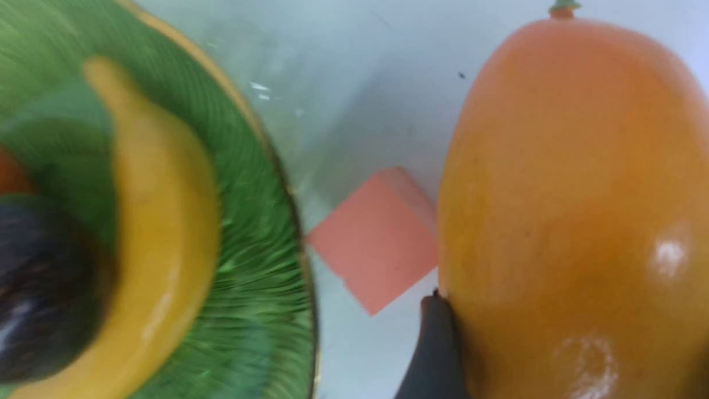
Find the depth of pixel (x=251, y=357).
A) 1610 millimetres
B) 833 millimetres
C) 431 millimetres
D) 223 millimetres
D
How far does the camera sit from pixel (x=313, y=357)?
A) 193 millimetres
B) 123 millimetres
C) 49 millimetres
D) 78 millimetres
A
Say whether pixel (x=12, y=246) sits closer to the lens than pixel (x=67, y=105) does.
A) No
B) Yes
B
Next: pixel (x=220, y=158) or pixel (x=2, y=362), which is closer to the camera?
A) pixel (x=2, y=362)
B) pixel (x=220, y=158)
A
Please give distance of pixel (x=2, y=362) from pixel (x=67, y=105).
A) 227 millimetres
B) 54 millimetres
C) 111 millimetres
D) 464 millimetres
C
